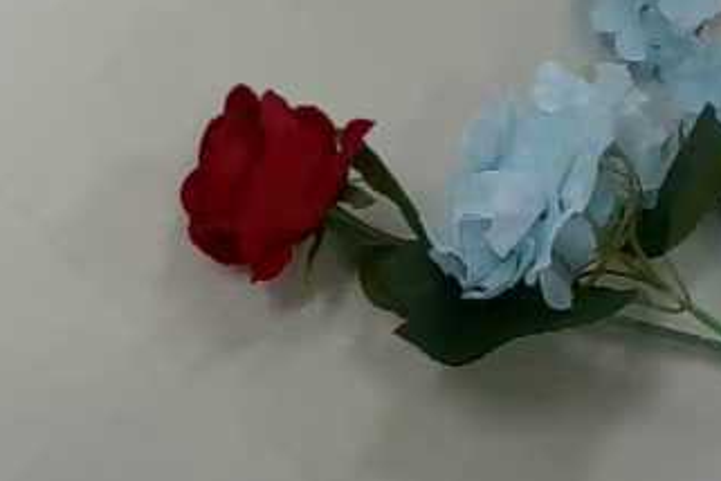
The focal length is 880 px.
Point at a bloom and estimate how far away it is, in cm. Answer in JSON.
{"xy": [524, 187], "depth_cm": 34.2}
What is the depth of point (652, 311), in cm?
42.2
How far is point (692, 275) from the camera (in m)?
0.441
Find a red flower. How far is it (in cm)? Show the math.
Location: (257, 183)
Edges: (220, 262), (300, 106)
Span in the image = sqrt((300 - 220)**2 + (262 - 106)**2) = 175 px
True span ~ 8.0 cm
Depth = focal length * true span / span in the image = 880 * 8.0 / 175 = 40.2 cm
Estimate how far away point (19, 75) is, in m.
0.471
